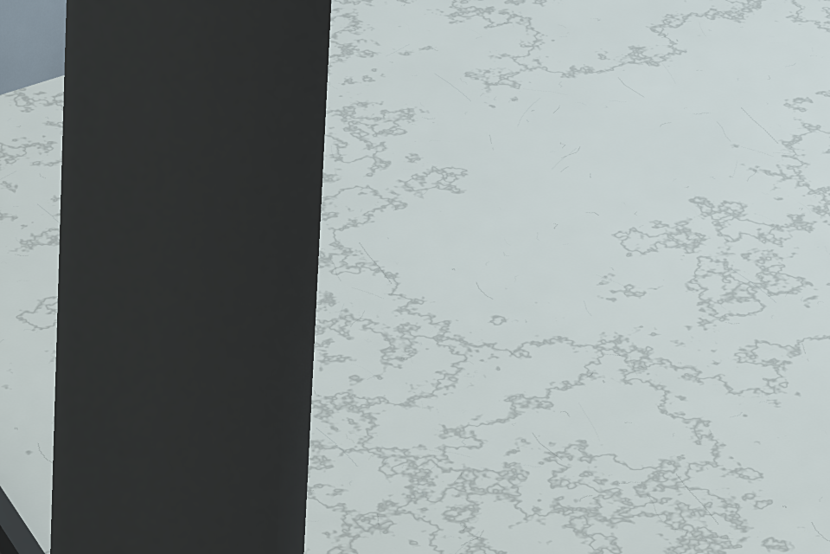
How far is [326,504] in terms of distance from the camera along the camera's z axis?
1228 mm

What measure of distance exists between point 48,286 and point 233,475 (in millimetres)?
567

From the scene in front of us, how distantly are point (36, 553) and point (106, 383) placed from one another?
1.306 ft

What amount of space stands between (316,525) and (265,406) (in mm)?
432

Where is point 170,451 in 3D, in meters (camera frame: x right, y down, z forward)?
(-0.052, 0.037, 0.784)

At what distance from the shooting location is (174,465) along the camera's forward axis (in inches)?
30.88

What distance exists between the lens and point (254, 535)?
2.611ft

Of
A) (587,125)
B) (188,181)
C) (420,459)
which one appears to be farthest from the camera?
(587,125)

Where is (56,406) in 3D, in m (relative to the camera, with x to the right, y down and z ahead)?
(-0.079, 0.028, 0.803)

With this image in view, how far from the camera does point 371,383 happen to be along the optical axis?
1292mm

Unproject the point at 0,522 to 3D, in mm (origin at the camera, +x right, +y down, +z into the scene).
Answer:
(-135, 80, 1188)

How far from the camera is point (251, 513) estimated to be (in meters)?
0.794

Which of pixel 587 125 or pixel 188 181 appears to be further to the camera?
pixel 587 125

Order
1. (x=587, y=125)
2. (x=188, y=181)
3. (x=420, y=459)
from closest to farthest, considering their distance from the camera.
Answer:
(x=188, y=181), (x=420, y=459), (x=587, y=125)

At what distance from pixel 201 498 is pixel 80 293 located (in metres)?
0.051

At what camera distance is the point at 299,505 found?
80.8 centimetres

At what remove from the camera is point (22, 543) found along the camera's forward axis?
1.178 m

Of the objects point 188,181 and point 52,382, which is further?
point 52,382

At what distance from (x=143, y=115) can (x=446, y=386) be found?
1.756 feet

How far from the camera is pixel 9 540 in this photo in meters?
1.181

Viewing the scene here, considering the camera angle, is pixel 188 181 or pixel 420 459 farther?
pixel 420 459

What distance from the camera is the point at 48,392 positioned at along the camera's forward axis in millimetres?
1284

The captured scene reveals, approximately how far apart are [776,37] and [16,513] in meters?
0.469
